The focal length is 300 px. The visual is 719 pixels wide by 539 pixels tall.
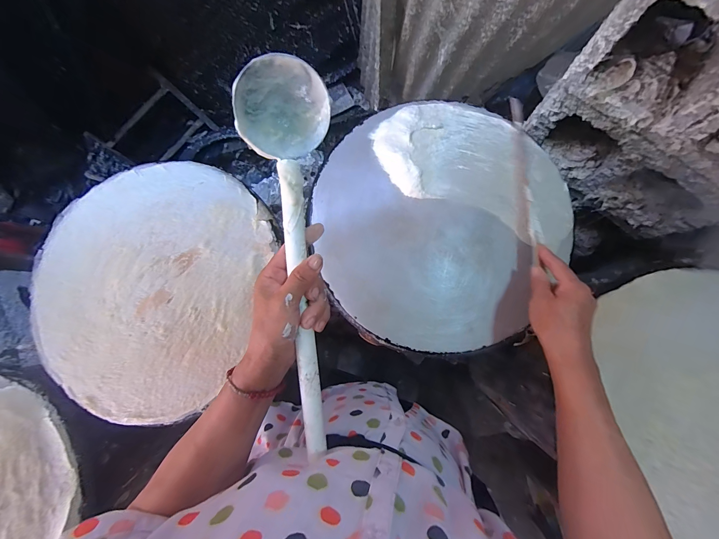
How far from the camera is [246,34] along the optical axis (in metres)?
1.105

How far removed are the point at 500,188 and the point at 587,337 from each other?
23.2cm

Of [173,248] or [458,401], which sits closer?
[173,248]

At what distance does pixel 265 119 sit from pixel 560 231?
0.420 m

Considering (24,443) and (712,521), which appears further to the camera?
(24,443)

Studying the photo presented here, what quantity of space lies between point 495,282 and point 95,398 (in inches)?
23.29

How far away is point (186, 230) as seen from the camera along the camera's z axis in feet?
1.483

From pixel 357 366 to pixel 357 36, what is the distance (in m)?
1.274

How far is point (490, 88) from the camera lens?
93.6cm

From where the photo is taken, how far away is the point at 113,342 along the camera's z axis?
0.432 meters

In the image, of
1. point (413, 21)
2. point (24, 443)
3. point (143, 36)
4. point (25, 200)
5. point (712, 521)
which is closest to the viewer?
point (712, 521)

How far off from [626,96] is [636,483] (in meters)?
0.552

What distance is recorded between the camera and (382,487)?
0.249 metres

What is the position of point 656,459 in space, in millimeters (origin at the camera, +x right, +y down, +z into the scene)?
(379, 242, 388)

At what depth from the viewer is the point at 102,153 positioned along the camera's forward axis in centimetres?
123.0

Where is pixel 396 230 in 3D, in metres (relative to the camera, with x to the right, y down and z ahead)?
(0.052, -0.055, 0.436)

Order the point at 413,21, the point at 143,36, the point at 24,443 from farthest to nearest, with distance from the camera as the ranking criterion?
the point at 143,36 > the point at 413,21 > the point at 24,443

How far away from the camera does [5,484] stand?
41.9cm

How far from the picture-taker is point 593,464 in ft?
0.880

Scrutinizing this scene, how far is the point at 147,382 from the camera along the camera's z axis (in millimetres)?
427

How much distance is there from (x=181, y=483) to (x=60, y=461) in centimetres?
30.8

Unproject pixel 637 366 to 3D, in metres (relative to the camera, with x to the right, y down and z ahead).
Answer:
(0.374, 0.130, 0.410)

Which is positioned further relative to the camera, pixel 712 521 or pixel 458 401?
pixel 458 401
